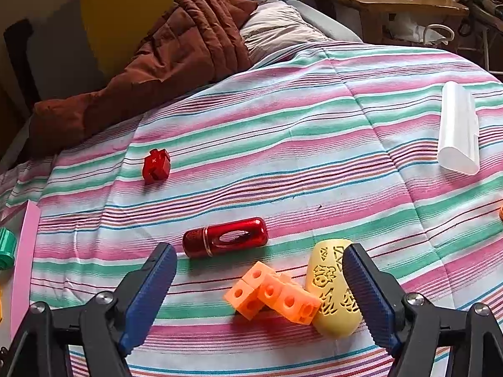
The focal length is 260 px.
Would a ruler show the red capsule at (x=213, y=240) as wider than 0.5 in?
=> yes
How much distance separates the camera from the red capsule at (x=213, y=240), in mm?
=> 201 mm
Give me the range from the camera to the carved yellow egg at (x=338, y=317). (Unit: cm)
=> 13.6 cm
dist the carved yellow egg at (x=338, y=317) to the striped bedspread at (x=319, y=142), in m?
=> 0.191 m
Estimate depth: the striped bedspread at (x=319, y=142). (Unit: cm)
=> 28.0 cm
